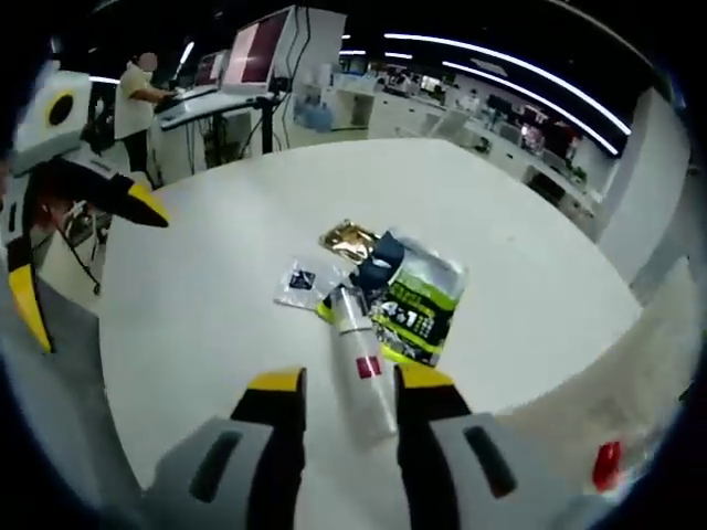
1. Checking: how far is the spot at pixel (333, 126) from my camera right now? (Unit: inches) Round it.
123 in
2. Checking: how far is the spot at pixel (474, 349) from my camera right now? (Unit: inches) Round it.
8 in
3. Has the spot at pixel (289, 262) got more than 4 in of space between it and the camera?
Yes
